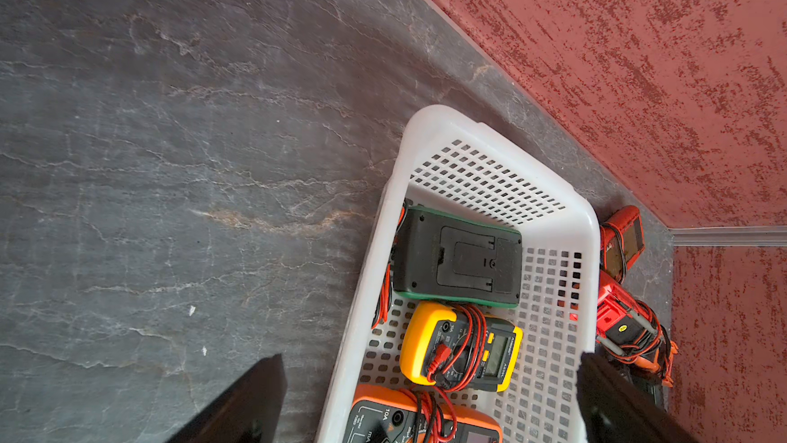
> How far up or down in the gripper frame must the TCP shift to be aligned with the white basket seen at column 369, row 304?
down: 4.5 centimeters
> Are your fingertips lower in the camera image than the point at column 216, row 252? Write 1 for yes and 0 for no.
1
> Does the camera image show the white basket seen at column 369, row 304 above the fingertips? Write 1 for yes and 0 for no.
1
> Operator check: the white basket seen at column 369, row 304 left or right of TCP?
left
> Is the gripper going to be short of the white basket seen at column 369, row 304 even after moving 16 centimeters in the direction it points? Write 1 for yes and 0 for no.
0
